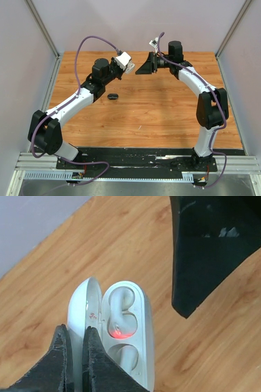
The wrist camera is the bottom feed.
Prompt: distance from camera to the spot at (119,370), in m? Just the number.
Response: 0.093

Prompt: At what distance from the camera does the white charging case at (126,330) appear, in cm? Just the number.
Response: 15.2

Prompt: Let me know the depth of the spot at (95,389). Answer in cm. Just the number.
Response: 7.6

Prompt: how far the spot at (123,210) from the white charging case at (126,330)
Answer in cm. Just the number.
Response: 43.3

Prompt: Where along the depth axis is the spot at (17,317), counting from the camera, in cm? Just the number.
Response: 48.0

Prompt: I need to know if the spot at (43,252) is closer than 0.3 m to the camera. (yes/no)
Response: no

